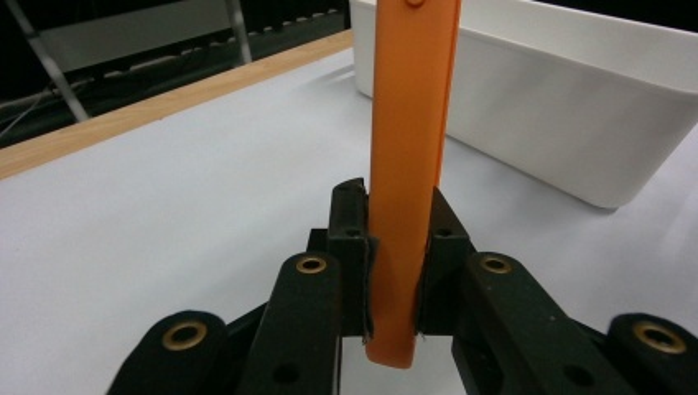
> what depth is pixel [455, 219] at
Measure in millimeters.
86 millimeters
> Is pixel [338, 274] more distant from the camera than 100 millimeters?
Nope
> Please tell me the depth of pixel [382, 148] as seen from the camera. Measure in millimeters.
73 millimeters
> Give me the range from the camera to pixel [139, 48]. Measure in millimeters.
1484 millimeters
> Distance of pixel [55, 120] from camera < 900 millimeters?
Nope
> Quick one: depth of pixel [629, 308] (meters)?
0.199 meters
